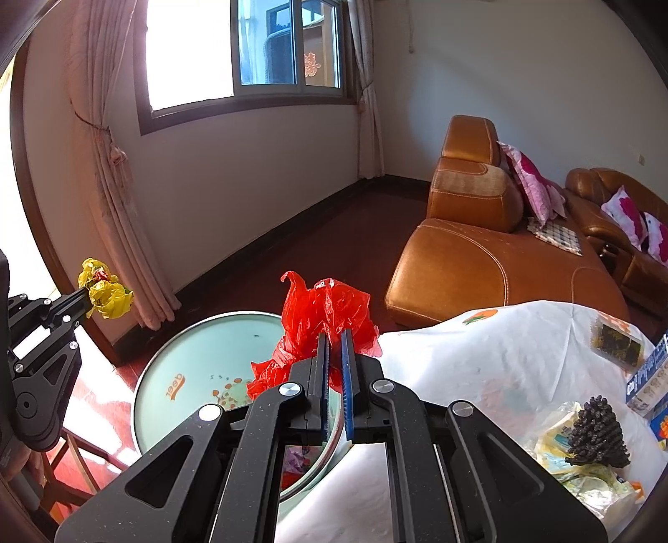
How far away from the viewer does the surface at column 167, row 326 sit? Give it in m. roughly 1.004 metres
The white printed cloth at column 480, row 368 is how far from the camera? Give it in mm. roughly 196 millimetres
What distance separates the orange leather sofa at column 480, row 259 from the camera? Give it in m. roughly 0.735 metres
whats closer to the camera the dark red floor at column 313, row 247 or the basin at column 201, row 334 the basin
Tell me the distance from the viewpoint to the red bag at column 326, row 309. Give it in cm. roughly 12.9 centimetres
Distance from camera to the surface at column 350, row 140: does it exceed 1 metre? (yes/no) yes
